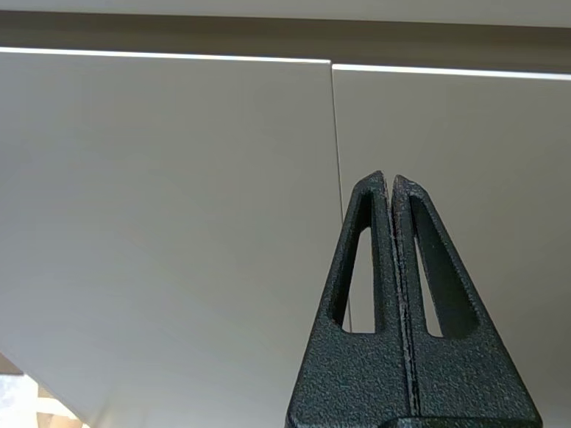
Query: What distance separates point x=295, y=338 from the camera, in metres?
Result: 0.50 metres.
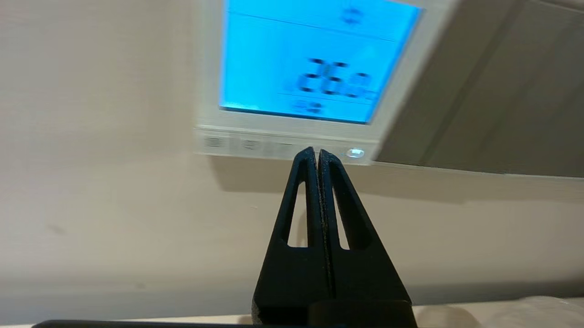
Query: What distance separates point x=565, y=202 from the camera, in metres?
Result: 0.23 metres.
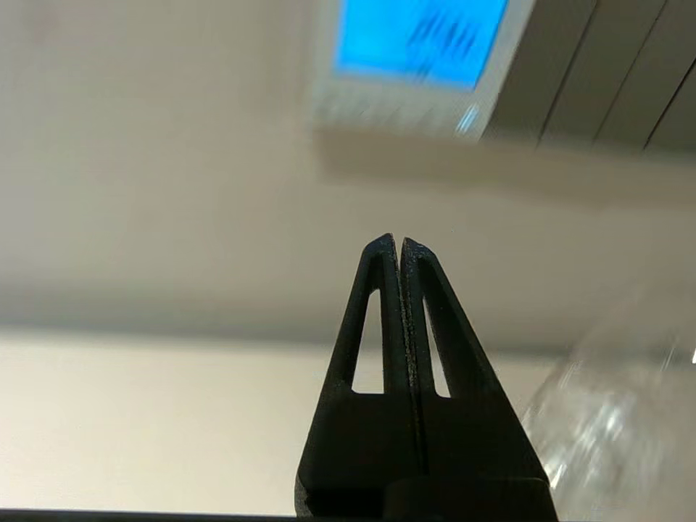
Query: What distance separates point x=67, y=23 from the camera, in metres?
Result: 0.21 metres.
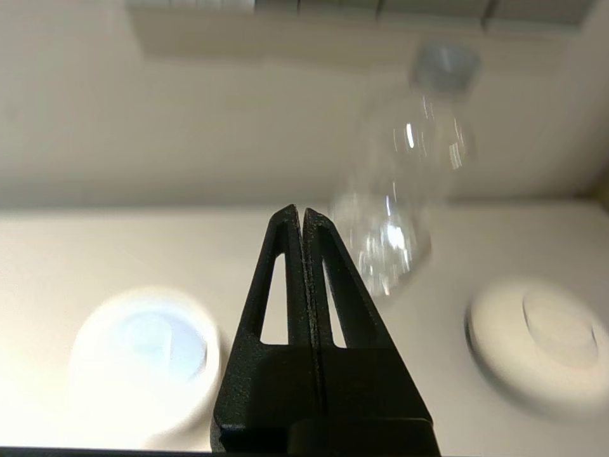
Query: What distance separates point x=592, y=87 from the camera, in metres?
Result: 0.40 metres.
